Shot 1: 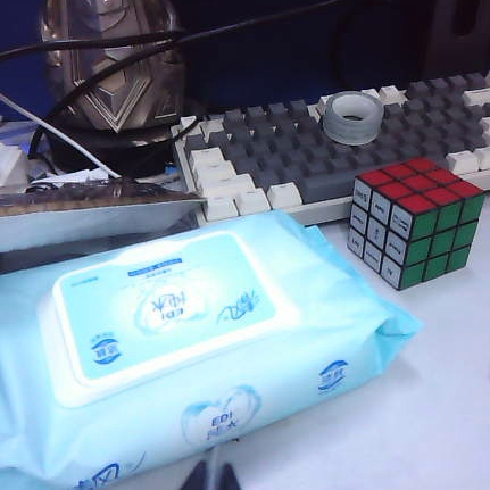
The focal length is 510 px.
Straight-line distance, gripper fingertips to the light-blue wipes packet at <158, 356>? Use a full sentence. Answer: From the fingertips, the distance to the light-blue wipes packet at <158, 356> comes to 5.0in.
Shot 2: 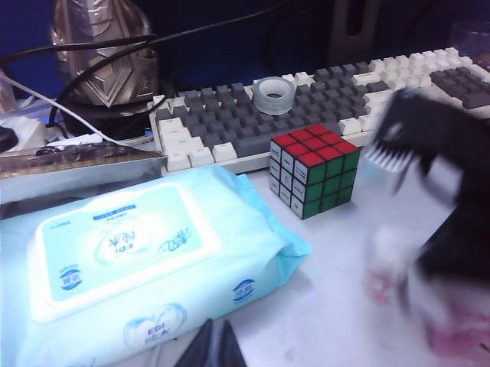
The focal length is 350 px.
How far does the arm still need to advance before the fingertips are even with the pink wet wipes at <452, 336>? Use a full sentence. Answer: Along where the gripper points, the separation between its tips and the pink wet wipes at <452, 336> is 3.2in.
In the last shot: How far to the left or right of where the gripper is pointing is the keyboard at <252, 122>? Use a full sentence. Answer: Measured sideways from the fingers, the position of the keyboard at <252, 122> is 0.3in to the right.
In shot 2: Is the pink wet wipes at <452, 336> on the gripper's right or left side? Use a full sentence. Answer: Relative to the end effector, the pink wet wipes at <452, 336> falls on the right.
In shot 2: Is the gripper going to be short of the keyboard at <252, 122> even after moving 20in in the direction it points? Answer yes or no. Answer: no
